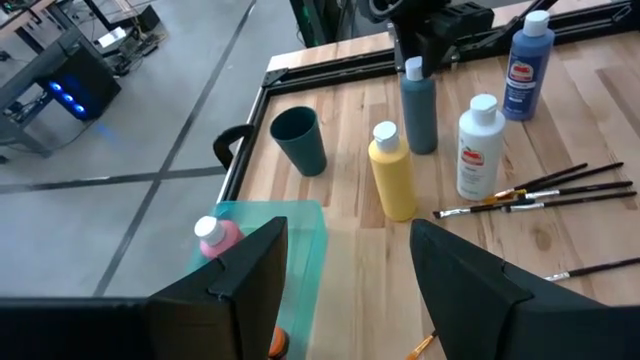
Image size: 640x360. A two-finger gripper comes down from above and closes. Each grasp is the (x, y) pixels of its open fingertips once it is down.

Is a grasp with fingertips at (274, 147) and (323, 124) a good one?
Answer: Yes

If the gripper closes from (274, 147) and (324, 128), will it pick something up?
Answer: Yes

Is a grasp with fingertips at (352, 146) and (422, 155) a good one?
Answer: Yes

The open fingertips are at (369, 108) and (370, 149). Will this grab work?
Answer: No

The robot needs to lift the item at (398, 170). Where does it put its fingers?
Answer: [[353, 154], [422, 147]]

